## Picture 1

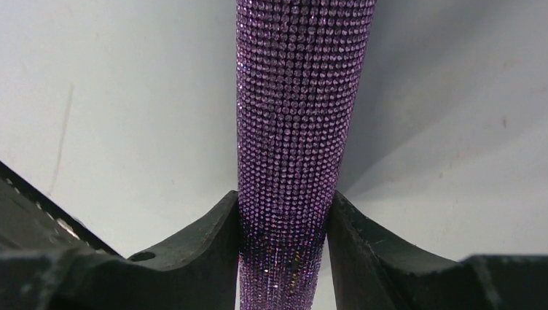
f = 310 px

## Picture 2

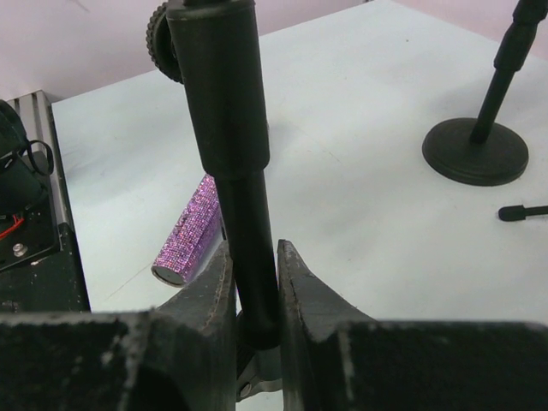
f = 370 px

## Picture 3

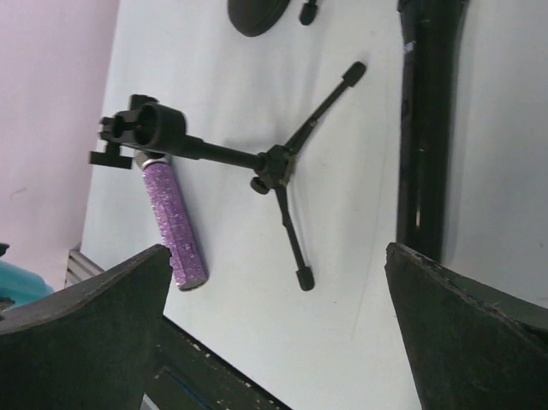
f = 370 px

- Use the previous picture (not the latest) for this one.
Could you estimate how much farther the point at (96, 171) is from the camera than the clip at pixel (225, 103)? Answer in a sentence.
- The point at (96, 171) is farther by 39.5 cm.
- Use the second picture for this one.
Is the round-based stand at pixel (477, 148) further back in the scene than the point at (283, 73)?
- no
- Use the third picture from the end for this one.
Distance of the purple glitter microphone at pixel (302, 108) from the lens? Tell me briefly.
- Roughly 8.9 cm from the viewpoint.
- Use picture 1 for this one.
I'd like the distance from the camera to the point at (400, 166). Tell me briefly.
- 13.6 cm from the camera.
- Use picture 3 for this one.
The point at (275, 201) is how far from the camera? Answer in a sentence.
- That's 40.2 cm.
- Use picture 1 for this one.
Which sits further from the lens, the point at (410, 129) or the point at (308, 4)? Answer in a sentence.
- The point at (410, 129), it's more distant.
